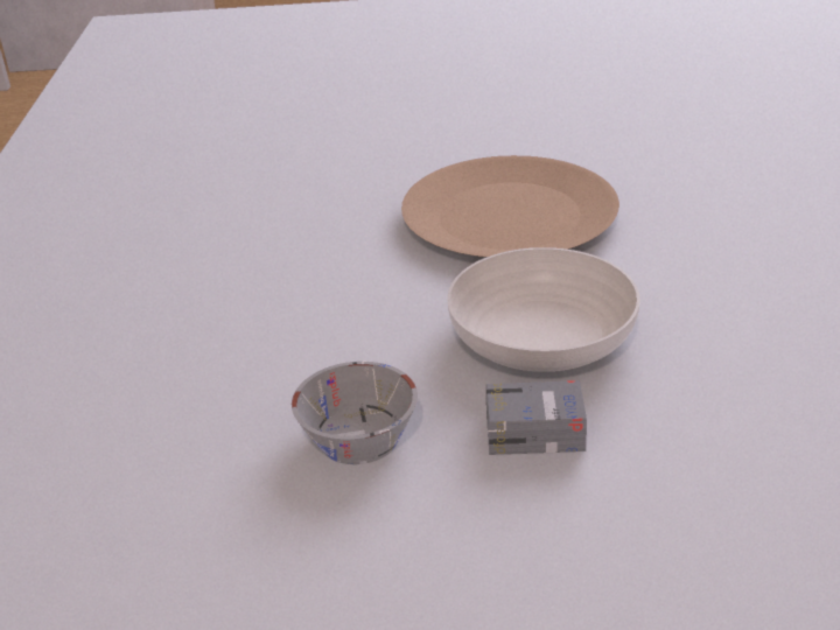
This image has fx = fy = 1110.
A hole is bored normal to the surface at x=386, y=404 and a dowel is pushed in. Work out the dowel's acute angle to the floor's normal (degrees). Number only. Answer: 65
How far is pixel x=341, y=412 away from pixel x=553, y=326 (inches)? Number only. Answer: 6.1
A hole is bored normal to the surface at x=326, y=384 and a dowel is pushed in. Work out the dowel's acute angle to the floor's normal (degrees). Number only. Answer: 68
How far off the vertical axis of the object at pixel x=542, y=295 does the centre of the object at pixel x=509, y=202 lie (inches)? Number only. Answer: 6.3
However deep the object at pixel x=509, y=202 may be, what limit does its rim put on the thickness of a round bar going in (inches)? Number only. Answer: 6.2
